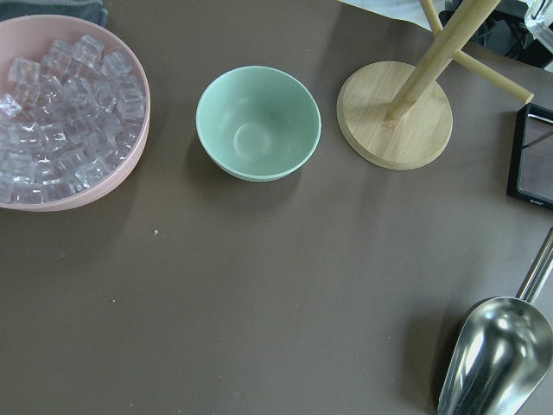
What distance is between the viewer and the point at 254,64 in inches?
20.19

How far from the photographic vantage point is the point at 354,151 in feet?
1.622

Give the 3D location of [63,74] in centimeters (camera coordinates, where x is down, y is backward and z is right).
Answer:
(-13.8, -41.9, -22.5)

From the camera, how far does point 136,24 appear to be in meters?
0.511

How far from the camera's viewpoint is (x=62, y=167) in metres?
0.378

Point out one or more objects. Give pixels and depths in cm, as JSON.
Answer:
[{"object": "metal scoop", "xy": [498, 359], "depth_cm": 42.1}]

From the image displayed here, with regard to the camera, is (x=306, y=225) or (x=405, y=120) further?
(x=405, y=120)

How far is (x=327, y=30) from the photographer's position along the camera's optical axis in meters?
0.540

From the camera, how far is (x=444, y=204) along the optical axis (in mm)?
487

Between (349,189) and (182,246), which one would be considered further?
(349,189)

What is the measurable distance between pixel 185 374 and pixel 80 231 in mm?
187

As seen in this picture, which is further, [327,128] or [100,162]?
[327,128]

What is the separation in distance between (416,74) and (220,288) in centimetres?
30.7

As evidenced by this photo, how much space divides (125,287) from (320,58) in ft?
1.214

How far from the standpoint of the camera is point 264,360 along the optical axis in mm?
413

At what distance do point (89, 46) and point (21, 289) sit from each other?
0.257 meters

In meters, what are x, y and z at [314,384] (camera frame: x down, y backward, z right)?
(0.183, -0.412, 0.039)

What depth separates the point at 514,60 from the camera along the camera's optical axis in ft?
1.843
